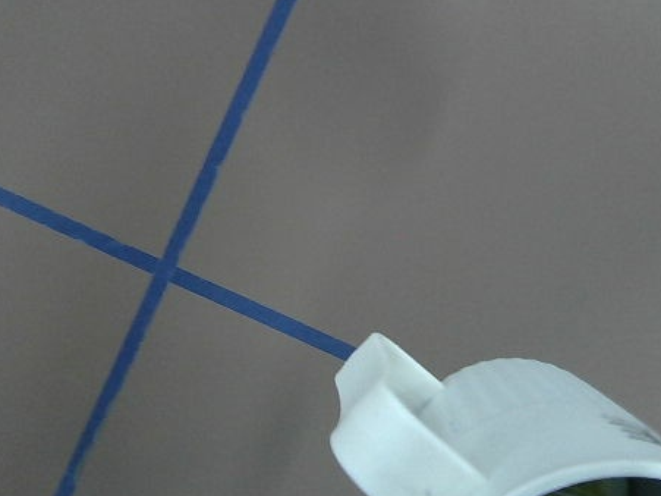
Q: How far does the camera sit from point (15,411), in centimetres? Round it.
A: 41 cm
Q: From the camera, how far is point (274,376), in centimetres? Round it.
A: 40 cm
Q: Not the pixel distance, the real one: how far is point (390,278) from point (572,470), in centimetres? Round it.
A: 25 cm
Q: Tell which is farther away: point (572,470) or point (172,460).
A: point (172,460)
Q: For this image, determine the depth of point (416,300). Measure in centimetres. Round it.
A: 39 cm
